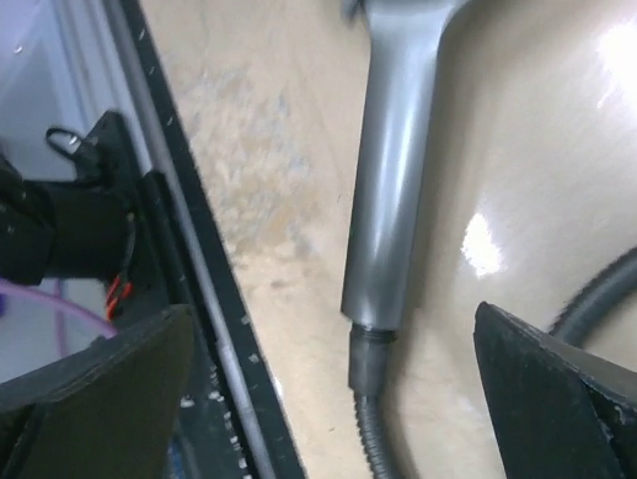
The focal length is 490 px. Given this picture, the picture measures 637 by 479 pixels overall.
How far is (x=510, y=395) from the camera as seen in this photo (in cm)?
11.4

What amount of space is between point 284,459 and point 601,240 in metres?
0.199

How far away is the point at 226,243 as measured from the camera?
0.309 meters

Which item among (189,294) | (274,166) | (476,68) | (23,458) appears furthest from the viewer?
(189,294)

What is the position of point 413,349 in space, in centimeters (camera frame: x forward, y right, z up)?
(22.4, 4.5, -5.1)

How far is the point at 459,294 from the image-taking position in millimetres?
212

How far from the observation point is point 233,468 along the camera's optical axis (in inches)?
11.28

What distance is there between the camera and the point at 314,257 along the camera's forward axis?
0.264 m

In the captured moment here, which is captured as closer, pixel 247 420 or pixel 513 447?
pixel 513 447

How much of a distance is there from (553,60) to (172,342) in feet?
0.589

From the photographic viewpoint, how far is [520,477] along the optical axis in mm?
107

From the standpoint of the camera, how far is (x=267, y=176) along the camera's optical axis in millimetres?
289

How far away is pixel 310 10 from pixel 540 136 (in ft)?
0.500

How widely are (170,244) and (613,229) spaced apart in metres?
0.264

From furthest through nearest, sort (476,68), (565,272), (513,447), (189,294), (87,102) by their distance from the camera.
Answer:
1. (87,102)
2. (189,294)
3. (476,68)
4. (565,272)
5. (513,447)

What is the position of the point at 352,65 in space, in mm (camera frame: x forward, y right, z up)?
(256, 18, 91)

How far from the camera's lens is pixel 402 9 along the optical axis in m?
0.185

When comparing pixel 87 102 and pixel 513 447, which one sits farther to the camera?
pixel 87 102

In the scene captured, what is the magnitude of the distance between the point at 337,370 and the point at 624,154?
162mm

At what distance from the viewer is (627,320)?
6.75 inches

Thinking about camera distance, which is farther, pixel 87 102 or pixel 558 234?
pixel 87 102

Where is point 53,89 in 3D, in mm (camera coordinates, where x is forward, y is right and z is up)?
(464, -248, 140)

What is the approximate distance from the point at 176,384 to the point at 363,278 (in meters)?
0.094
